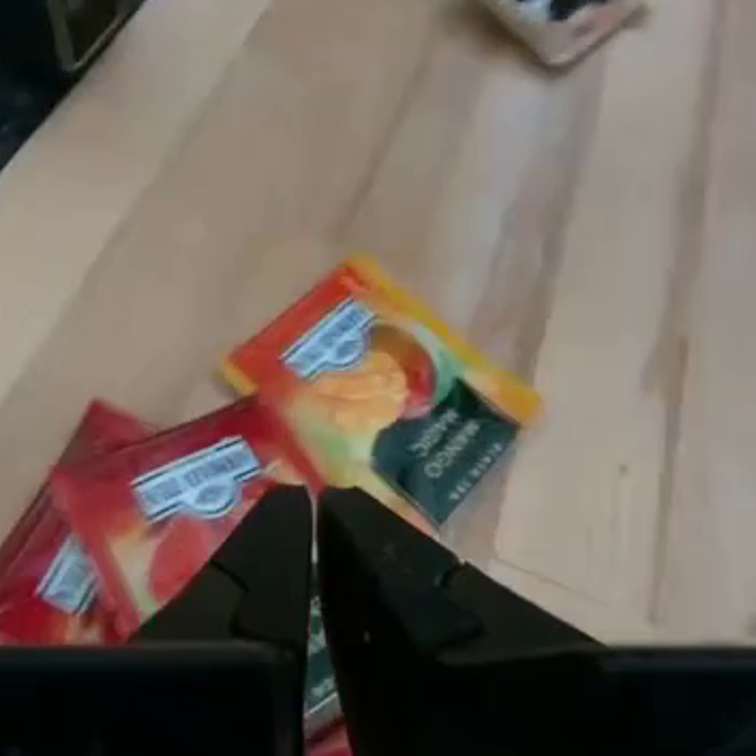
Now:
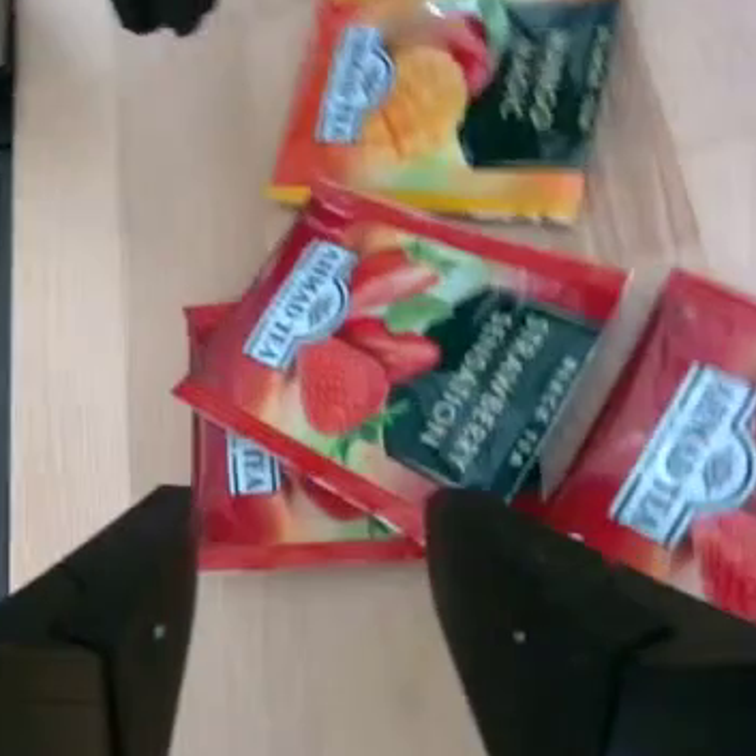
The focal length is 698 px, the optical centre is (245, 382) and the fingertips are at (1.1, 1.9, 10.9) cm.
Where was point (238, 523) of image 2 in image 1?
[24, 619]
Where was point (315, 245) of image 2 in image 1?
[238, 439]
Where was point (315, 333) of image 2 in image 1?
[197, 510]
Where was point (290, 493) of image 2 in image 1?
[88, 622]
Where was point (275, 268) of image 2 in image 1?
[193, 431]
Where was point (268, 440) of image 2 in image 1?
[106, 570]
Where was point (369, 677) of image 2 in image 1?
out of view
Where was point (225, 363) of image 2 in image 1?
[110, 478]
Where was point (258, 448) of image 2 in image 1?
[88, 568]
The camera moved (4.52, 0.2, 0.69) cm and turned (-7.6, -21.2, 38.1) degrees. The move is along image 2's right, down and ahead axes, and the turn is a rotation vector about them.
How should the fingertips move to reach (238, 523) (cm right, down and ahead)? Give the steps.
Same point in image 1: (24, 619)
Lens distortion: small
Without the rotation = (24, 619) rotated by (7.6, 21.2, -38.1) degrees = (428, 523)
Disparity in x = 428 − 238 = 190 px
Pixels from centre = 428 − 245 = 183 px
Depth = (focal length × move right − pixels from centre × move ahead) ÷ disparity = (698 × 4.52 − 183 × 0.69) ÷ 190 = (3154.96 − 126.27) ÷ 190 = 3028.69 ÷ 190 = 15.9 cm
Right of the camera = (x − centre x) × depth ÷ focal length = (238 − 245) × 15.9 ÷ 698 = -0.2 cm
Down from the camera = (y − centre y) × depth ÷ focal length = (523 − 382) × 15.9 ÷ 698 = 3.2 cm
Offset = (right, down, depth) − fingertips = (-0.2, 3.2, 15.9) − (1.1, 1.9, 10.9) = (-1.3, 1.3, 5.0) cm
Would the fingertips close on that exact spot? no
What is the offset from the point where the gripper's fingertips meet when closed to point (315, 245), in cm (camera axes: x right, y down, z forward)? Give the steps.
Same point in image 1: (238, 439)
Lens distortion: small
Without the rotation = (238, 439) rotated by (7.6, 21.2, -38.1) degrees = (497, 257)
Disparity in x = 497 − 315 = 182 px
Pixels from centre = 497 − 245 = 252 px
Depth = (focal length × move right − pixels from centre × move ahead) ÷ disparity = (698 × 4.52 − 252 × 0.69) ÷ 182 = (3154.96 − 173.88) ÷ 182 = 2981.08 ÷ 182 = 16.4 cm
Right of the camera = (x − centre x) × depth ÷ focal length = (315 − 245) × 16.4 ÷ 698 = 1.6 cm
Down from the camera = (y − centre y) × depth ÷ focal length = (245 − 382) × 16.4 ÷ 698 = -3.2 cm
Offset = (right, down, depth) − fingertips = (1.6, -3.2, 16.4) − (1.1, 1.9, 10.9) = (0.5, -5.1, 5.5) cm
Would the fingertips close on that exact spot? no
